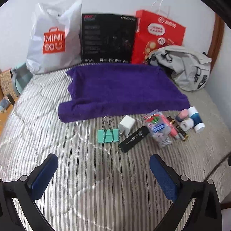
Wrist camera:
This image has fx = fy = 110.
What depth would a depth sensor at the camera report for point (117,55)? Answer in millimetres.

~423 mm.

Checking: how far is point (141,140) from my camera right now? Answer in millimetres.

~227 mm.

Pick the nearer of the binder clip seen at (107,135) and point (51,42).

The binder clip seen at (107,135).

